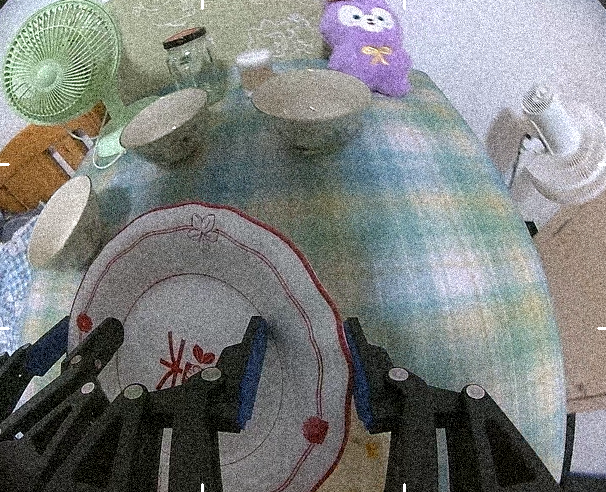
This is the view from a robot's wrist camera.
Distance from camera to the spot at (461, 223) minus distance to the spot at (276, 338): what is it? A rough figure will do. 11 cm
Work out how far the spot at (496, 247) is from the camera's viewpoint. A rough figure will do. 22 cm
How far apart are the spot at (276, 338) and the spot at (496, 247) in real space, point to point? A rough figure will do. 24 cm
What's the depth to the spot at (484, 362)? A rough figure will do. 16 cm
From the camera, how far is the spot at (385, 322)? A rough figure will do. 19 cm
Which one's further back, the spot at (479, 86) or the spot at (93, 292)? The spot at (479, 86)
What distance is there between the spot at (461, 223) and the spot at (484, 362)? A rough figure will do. 14 cm
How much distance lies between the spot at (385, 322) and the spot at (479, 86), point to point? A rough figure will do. 62 cm
